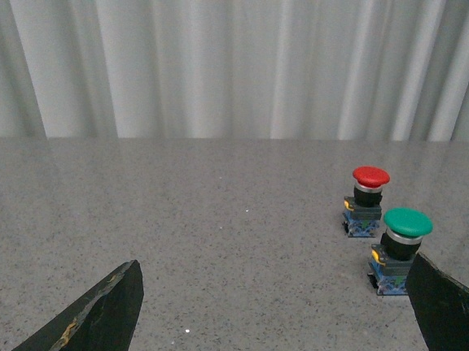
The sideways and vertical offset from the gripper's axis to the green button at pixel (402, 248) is 13 centimeters to the right and 10 centimeters down.
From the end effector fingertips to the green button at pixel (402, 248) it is 21 centimeters.
